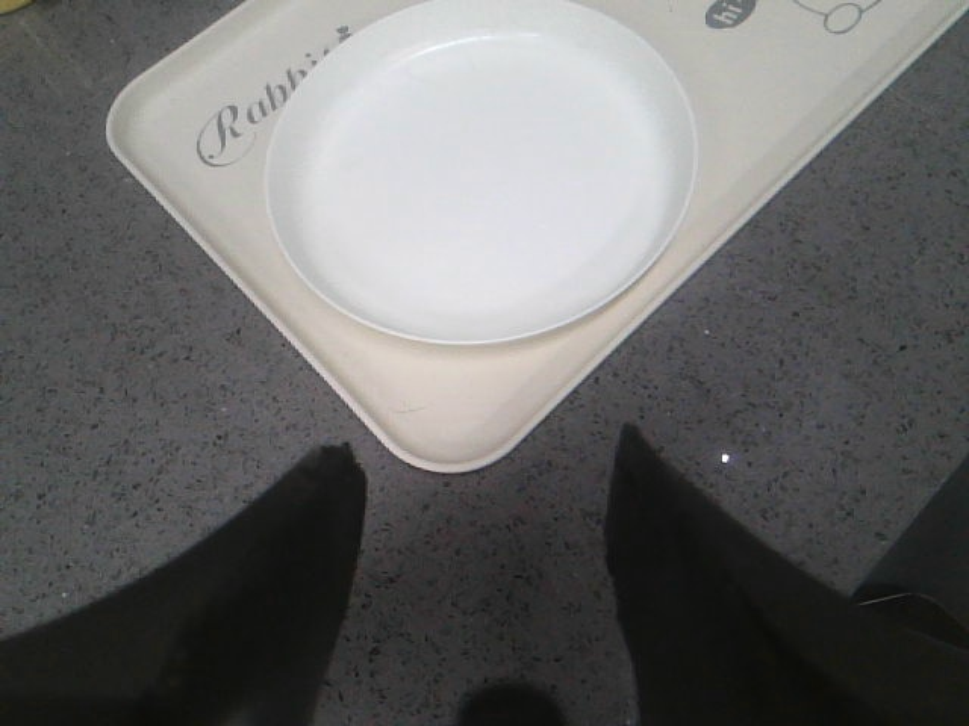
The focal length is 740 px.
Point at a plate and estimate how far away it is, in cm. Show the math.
Pixel: (482, 167)
Edge pixels: (265, 172), (695, 172)
Apparent size = 695 - 265 = 430 px
Real size: about 18.5 cm
Distance from the camera = focal length * real size / apparent size = 740 * 18.5 / 430 = 31.8 cm
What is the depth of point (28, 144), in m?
0.379
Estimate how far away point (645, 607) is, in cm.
10.2
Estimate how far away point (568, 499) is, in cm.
27.1
